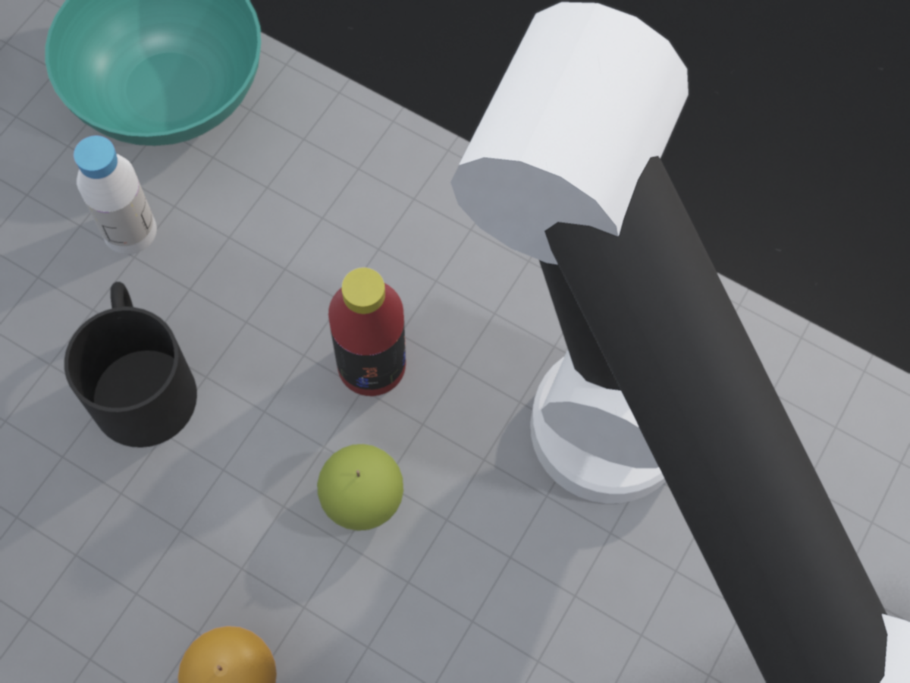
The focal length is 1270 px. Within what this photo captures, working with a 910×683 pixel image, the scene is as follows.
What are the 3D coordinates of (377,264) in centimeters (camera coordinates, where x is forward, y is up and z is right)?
(106.5, 6.4, -6.5)

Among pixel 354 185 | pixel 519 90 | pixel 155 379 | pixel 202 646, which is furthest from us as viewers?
pixel 354 185

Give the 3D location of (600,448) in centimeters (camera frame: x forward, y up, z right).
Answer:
(90.4, -7.6, 10.4)

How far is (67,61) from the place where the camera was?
1.091m

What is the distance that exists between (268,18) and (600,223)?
5.396 ft

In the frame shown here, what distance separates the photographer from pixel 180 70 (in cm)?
113.1

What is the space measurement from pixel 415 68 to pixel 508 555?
1306mm

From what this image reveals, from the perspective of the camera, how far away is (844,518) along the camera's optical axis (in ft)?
3.241

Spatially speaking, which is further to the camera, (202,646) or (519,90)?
(202,646)

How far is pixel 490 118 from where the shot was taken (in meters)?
0.641

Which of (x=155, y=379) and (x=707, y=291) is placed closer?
(x=707, y=291)

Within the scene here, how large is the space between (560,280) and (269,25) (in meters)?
1.538

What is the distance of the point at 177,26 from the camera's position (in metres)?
1.138

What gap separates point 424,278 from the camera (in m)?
1.061

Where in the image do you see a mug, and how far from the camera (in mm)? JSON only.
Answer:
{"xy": [130, 373], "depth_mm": 1019}

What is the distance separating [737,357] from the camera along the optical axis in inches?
25.17

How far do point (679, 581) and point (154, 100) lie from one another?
60.5cm

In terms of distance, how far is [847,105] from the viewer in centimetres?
210.7
